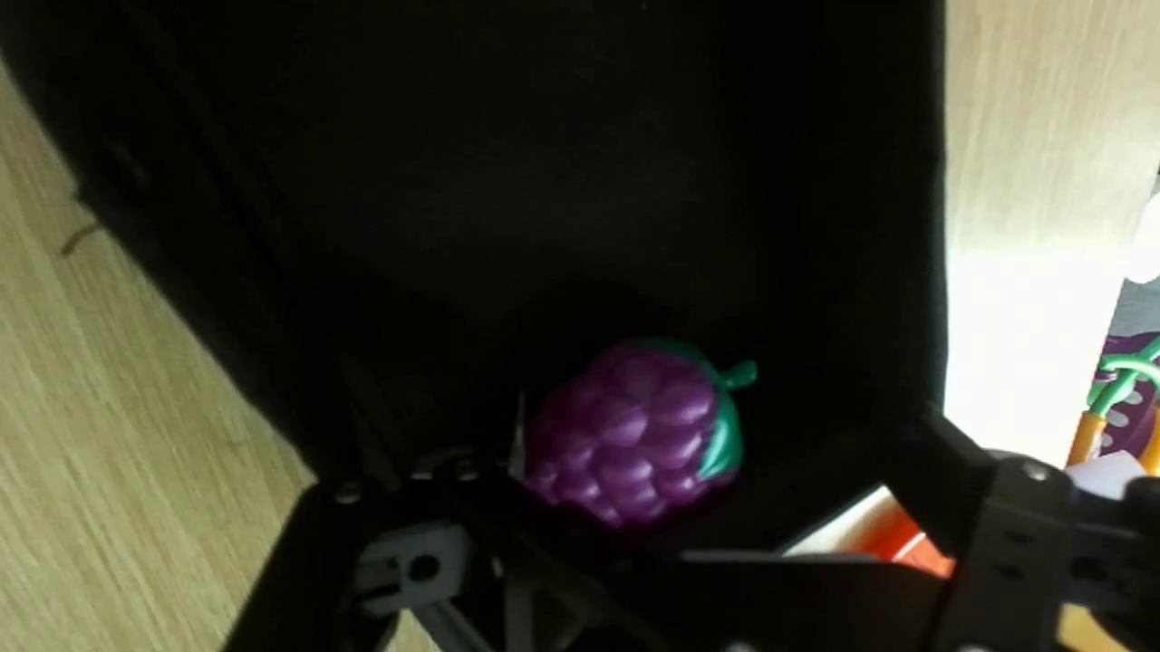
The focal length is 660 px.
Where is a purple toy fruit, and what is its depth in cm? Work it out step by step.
Location: (634, 437)
Endpoints: (538, 414), (741, 451)
Span in pixels = √((741 − 538)² + (451 − 414)²) = 206 px
Actual span ≈ 5.6 cm
Distance from the camera = focal length × actual span / span in pixels = 660 × 5.6 / 206 = 17.9 cm
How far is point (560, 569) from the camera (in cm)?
8.5
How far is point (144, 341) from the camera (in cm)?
15.4
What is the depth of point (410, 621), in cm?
21.3
